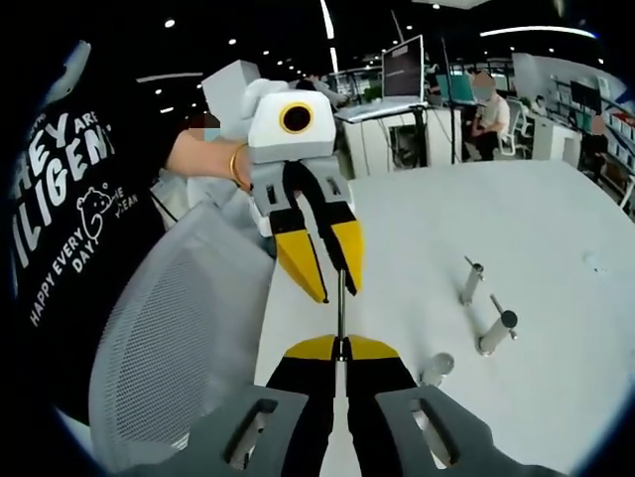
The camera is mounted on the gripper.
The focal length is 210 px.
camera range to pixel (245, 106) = 15 centimeters
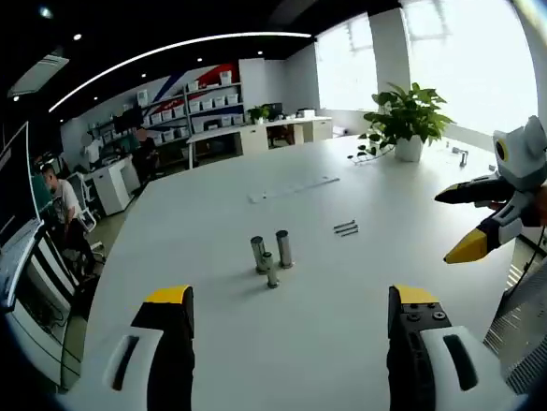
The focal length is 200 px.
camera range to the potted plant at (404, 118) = 62 centimeters
